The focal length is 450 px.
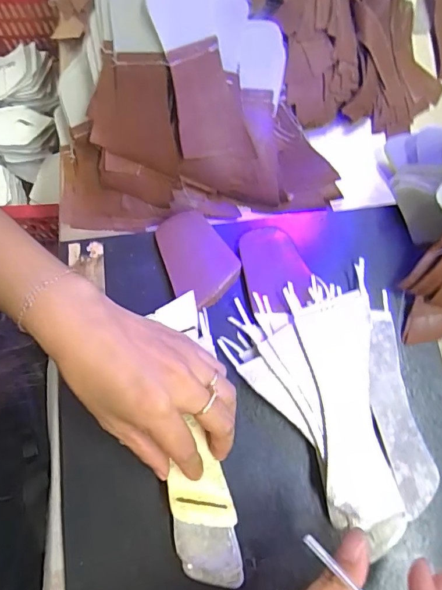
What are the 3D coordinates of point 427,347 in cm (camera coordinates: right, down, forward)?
(16.7, 4.2, 36.5)

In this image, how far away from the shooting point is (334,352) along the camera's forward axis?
0.342 metres

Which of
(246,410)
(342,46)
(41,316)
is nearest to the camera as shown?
(41,316)

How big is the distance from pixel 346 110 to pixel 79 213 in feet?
0.888

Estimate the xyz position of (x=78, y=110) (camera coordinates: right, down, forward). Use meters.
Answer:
(-0.139, -0.179, 0.424)

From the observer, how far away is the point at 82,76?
0.396 metres

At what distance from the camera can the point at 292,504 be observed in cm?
33.9

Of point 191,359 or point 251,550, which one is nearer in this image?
point 191,359

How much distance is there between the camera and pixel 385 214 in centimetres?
38.6

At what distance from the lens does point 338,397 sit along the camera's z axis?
0.332 meters

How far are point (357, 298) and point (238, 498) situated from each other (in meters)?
0.178

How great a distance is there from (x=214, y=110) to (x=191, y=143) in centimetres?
3.3

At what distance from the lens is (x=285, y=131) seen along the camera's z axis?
16.07 inches

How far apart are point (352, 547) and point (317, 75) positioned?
37.2cm

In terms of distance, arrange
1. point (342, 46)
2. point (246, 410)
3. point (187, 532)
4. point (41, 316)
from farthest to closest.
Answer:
point (342, 46), point (246, 410), point (187, 532), point (41, 316)

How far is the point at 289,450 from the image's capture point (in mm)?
348

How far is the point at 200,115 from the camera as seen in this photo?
364 millimetres

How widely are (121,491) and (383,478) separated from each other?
190 mm

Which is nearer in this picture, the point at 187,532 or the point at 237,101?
the point at 187,532

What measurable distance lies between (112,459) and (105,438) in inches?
0.63

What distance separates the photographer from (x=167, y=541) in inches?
12.95

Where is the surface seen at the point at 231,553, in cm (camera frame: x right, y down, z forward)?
(0.7, 18.1, 32.0)

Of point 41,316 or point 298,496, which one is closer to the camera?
point 41,316
